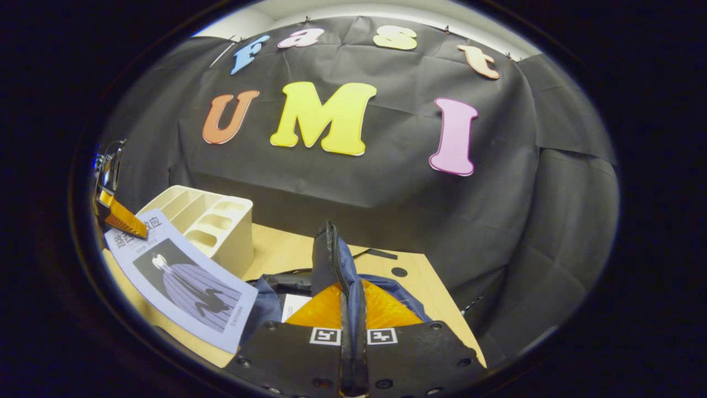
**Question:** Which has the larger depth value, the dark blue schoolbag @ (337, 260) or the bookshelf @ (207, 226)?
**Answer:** the bookshelf

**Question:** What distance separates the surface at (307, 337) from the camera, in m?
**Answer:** ~0.060 metres

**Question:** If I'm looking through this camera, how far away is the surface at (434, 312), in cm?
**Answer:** ~39.4 centimetres

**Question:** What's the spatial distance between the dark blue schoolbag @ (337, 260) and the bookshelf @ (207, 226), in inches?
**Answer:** ~15.5 inches

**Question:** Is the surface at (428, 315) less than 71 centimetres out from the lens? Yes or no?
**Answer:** yes

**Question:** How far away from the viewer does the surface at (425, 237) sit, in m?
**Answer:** ~0.661 metres

